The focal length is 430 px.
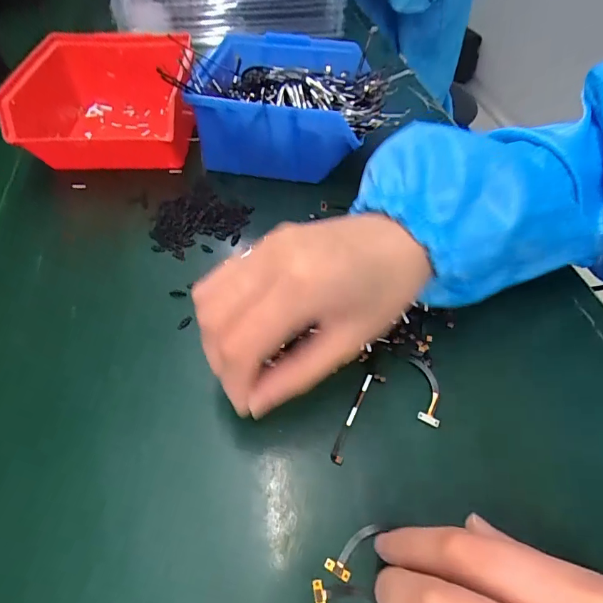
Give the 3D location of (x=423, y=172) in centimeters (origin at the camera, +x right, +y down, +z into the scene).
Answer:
(6.0, -6.3, 21.2)

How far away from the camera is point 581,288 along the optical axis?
27.1 centimetres

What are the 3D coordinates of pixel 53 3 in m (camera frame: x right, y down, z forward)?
(-0.358, -0.429, 0.618)

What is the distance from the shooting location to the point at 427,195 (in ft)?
0.682

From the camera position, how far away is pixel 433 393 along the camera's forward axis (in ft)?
0.738

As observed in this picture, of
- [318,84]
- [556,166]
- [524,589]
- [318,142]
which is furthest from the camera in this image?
[318,84]

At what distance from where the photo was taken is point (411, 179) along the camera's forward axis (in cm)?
21.3

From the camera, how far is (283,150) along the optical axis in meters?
0.326

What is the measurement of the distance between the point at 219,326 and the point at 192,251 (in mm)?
135

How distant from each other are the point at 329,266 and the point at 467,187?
84 mm

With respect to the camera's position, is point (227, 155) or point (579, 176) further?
point (227, 155)

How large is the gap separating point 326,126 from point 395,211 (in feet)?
0.406

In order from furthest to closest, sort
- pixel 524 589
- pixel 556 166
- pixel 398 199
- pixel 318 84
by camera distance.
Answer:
pixel 318 84 > pixel 556 166 > pixel 398 199 > pixel 524 589

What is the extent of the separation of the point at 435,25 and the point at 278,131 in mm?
605

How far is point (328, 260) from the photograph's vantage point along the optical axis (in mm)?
173

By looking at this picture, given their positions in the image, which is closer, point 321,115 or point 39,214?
point 321,115

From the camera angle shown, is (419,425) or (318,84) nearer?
(419,425)

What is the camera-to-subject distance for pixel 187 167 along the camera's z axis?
1.190 ft

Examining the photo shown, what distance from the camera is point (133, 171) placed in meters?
0.354

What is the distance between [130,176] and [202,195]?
0.070 metres

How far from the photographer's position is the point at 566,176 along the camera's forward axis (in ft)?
0.872

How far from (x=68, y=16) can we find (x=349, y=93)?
1.787 feet

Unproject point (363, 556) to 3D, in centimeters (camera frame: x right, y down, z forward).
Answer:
(2.6, 10.6, 17.9)
